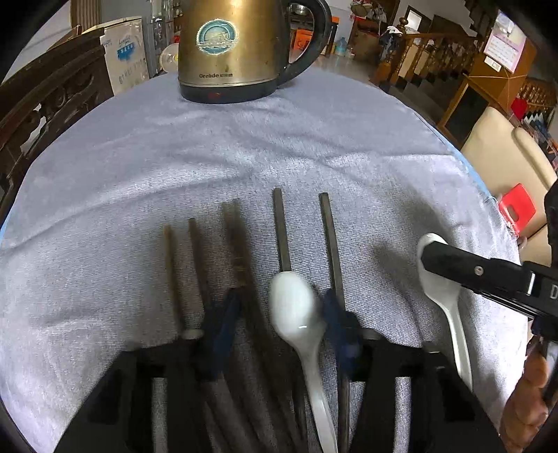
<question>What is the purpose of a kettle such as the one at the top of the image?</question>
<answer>A kettle is normally used for boiling water.</answer>
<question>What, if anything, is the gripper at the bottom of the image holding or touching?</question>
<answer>A white spoon and several dark sticks</answer>
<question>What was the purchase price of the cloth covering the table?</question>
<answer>The price of the cloth cannot be determined from the photo.</answer>
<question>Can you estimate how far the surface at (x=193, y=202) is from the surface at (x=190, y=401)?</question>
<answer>5.6in.</answer>
